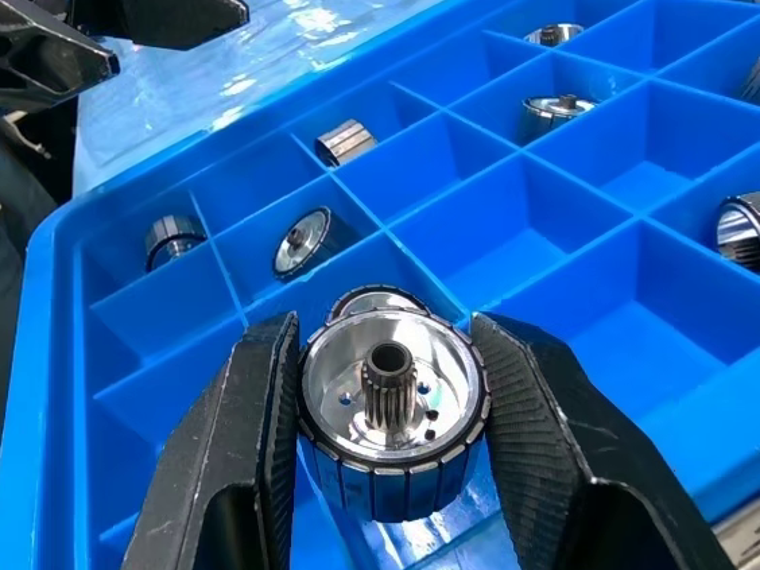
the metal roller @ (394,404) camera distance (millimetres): 82
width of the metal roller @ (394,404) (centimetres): 3
